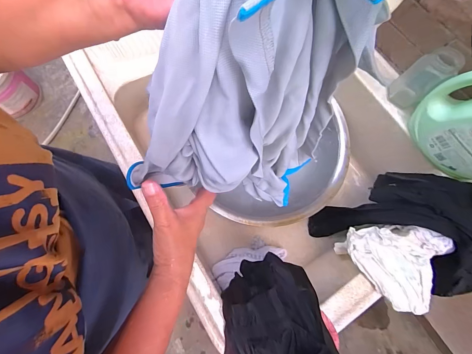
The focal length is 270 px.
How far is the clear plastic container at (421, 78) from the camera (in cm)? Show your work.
Edges: (391, 103), (459, 51)
Real size ≈ 15.8 cm
Size in the image = √((459 - 391)² + (103 - 51)²) = 86 px
Depth = focal length · real size / size in the image = 270 · 15.8 / 86 = 49.6 cm
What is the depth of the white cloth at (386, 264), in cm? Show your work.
Edges: (333, 248), (454, 247)
Real size ≈ 20.6 cm
Size in the image = √((454 - 333)² + (248 - 247)²) = 121 px
Depth = focal length · real size / size in the image = 270 · 20.6 / 121 = 46.0 cm
